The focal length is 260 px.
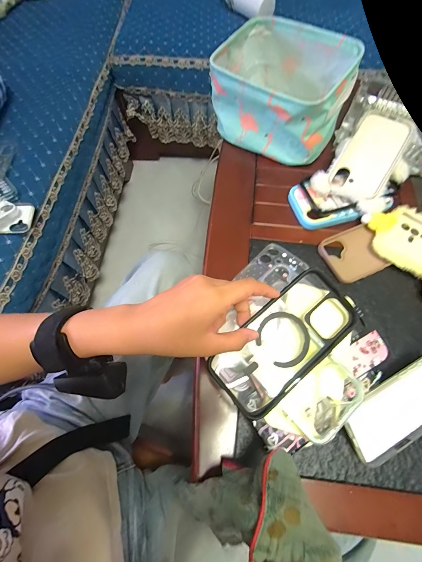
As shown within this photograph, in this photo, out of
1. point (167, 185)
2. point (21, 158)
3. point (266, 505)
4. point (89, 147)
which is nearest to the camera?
point (266, 505)

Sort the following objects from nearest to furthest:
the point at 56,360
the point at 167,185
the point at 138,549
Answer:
the point at 56,360
the point at 138,549
the point at 167,185

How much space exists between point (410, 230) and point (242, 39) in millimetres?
419

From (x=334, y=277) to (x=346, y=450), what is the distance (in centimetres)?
21.7

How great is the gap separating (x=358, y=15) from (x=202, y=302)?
3.789 ft

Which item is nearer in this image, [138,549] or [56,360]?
[56,360]

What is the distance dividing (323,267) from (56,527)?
43.0 centimetres

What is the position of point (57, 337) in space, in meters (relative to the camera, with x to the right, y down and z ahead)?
(-0.131, 0.048, 0.225)

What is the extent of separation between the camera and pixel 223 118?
0.470 metres

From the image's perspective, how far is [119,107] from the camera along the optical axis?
91.7cm

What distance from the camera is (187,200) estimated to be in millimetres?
985

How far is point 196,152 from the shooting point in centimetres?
114.5

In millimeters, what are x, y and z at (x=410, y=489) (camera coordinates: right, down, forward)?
(215, 224, 284)

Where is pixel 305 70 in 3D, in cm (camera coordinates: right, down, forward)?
(16.9, -37.7, 47.3)

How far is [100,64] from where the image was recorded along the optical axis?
31.71 inches

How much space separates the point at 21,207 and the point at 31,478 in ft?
1.662

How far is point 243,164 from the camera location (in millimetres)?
467

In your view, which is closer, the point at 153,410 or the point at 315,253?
the point at 315,253

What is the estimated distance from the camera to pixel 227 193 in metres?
0.441

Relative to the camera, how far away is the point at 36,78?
73.4cm

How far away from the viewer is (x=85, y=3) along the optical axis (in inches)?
34.61

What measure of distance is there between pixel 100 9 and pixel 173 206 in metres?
0.656

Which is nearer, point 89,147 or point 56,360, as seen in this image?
point 56,360
